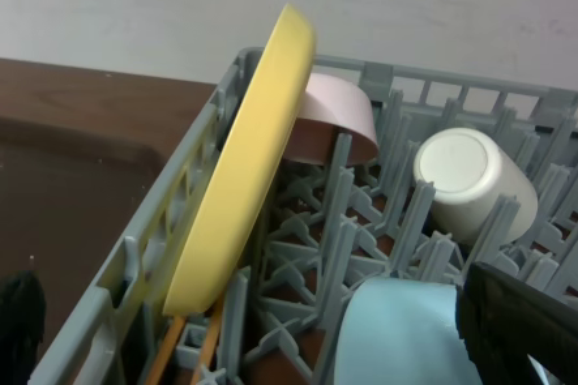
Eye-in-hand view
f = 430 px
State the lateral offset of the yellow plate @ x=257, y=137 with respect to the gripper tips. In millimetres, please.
From here, 5 millimeters to the right.
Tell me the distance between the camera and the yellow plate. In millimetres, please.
It's 165 millimeters away.
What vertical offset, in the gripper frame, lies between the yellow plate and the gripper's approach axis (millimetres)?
6 millimeters up.
